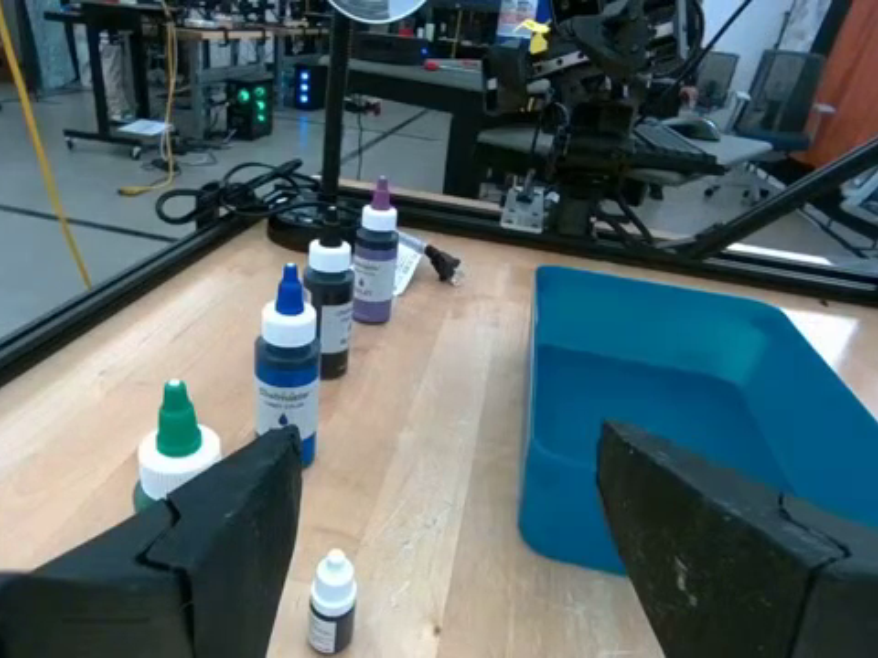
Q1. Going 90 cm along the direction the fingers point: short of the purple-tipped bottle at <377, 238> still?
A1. No

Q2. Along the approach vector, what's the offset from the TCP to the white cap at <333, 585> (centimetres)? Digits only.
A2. 9.3

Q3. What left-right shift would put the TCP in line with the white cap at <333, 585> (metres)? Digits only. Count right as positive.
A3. -0.033

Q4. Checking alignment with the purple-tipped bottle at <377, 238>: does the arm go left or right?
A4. left

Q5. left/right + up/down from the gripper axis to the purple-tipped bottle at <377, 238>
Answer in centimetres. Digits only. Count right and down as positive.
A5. -2.1, 3.4

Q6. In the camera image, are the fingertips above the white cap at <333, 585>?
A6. Yes

